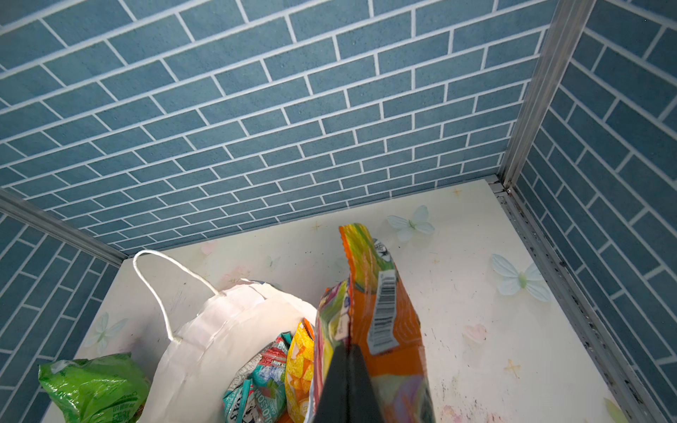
Prompt: I need to know: is the yellow packet located at column 299, row 369 nearer the camera than the green chip bag located at column 95, row 388 is? Return a boolean.
Response: True

Prompt: Checking: how far is the spot at pixel column 144, row 241 from my camera right now? No need to be exact. Reply in plain English.
Response: Close to 76 cm.

Prompt: For this image, determine the depth of the teal packet located at column 260, row 384. No need to be exact. Reply in plain English.
Response: Its depth is about 38 cm.

